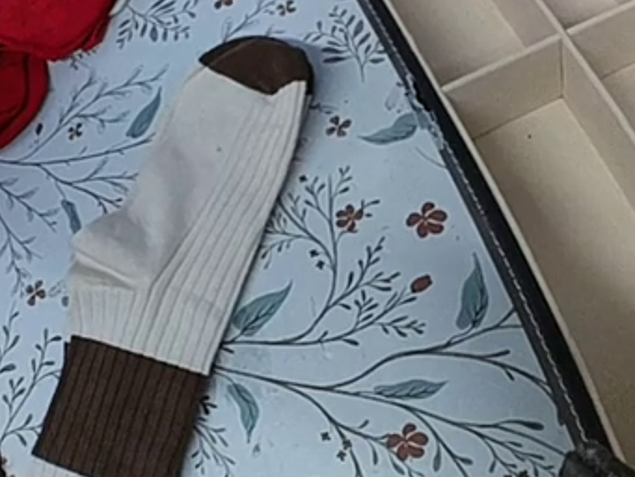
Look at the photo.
- The socks located at (168, 284) — depth? Answer in centimeters. A rough figure will do.
- Maybe 29cm.
- The point at (431, 151) — depth? Answer in centimeters. A rough figure will do.
- Maybe 29cm.
- The point at (485, 362) — depth? Answer in centimeters. A rough figure will do.
- Maybe 25cm.
- The point at (351, 75) — depth? Answer in centimeters. A rough figure will do.
- Maybe 32cm.
- The point at (501, 140) — depth? Answer in centimeters. A rough figure will do.
- Maybe 27cm.
